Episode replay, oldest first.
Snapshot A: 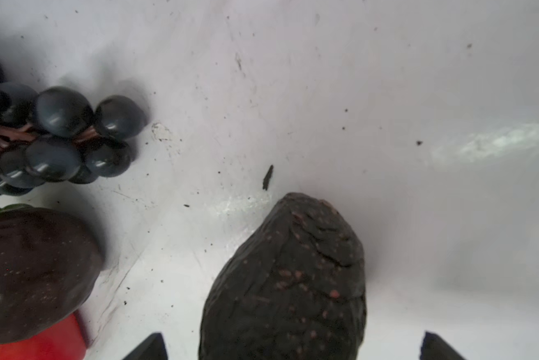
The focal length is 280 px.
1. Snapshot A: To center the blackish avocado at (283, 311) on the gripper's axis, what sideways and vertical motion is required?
left by 0.4 cm, up by 2.4 cm
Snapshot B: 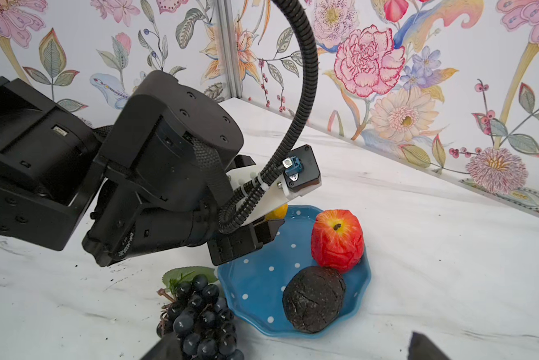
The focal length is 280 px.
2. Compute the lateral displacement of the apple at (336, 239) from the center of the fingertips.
right by 4.8 cm
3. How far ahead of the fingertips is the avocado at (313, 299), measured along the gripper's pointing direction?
14.4 cm
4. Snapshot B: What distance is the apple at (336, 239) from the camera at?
32.6 cm
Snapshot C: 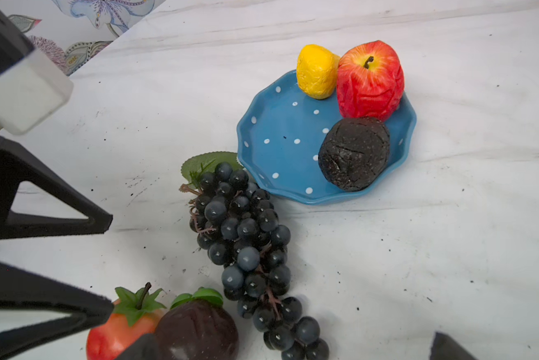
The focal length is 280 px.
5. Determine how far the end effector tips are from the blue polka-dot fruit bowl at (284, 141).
25.5 cm
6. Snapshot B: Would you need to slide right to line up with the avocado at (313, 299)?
yep
